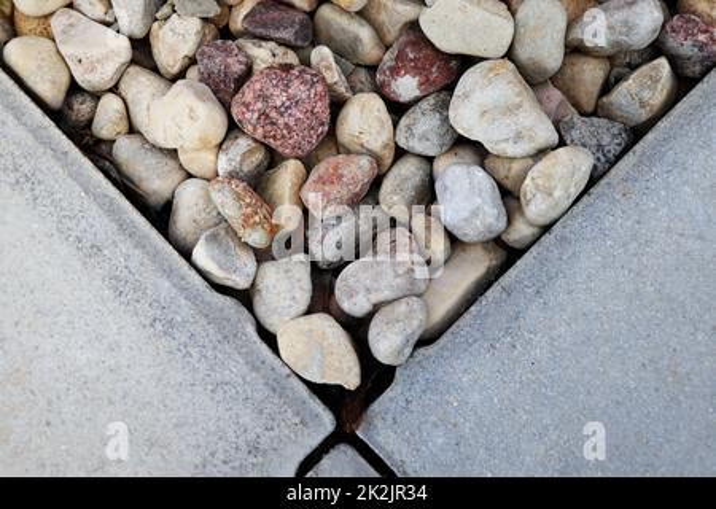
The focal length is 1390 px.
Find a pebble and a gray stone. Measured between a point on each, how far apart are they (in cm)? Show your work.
Pebble: at (492, 107), depth ≈ 67.3 cm
Gray stone: at (470, 202), depth ≈ 66.5 cm
Offset across the image ≈ 4.8 cm
Depth offset = 67.3 - 66.5 = 0.8 cm
Total distance = √(offset across the image² + depth offset²) = √(4.8² + 0.8²) = 4.9 cm
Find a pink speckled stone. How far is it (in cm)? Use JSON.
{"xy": [285, 108], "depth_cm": 67.8}
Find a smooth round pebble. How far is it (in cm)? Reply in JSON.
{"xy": [556, 183], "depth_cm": 66.1}
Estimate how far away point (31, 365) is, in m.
0.673
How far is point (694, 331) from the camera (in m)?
0.656
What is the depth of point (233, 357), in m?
0.669
